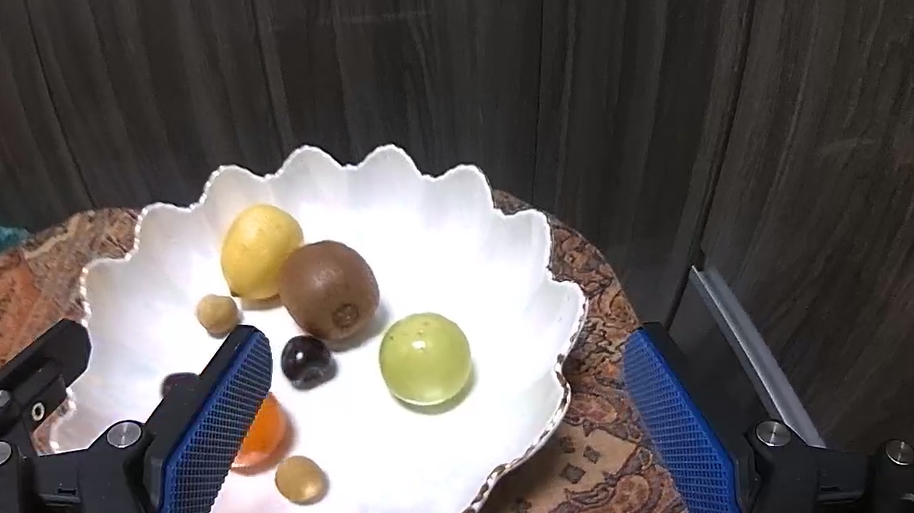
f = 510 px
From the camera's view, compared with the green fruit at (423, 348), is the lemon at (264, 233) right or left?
left

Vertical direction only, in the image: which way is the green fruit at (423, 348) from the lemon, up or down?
down

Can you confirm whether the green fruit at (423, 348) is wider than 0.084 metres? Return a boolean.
false

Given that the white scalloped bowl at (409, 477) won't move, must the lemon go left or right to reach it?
right

